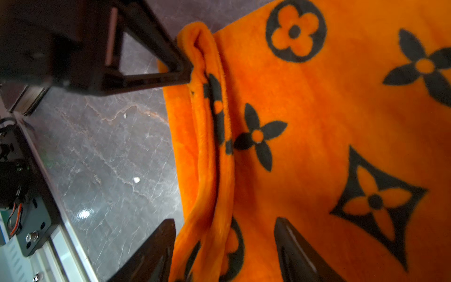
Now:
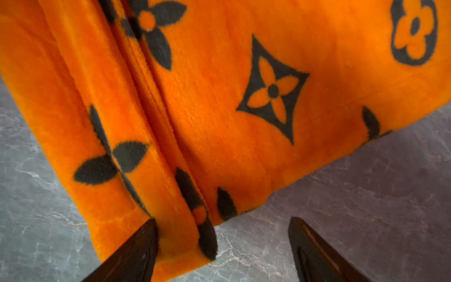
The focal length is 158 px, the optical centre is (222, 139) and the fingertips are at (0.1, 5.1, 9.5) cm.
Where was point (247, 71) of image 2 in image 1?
[343, 178]
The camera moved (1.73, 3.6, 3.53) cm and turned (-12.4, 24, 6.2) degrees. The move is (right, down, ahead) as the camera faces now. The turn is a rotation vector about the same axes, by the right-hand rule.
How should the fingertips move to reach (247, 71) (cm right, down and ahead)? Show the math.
Same point in image 1: (343, 178)
Lens distortion: small, but non-square pixels can throw off triangulation
Estimated depth ~ 11.3 cm
Right of the camera ~ 1.8 cm
Down from the camera ~ -4.5 cm
Offset = (right, down, depth) - fingertips = (1.8, -4.5, 11.3) - (0.1, 5.1, 9.5) = (1.7, -9.6, 1.8) cm
Between the fingers? no
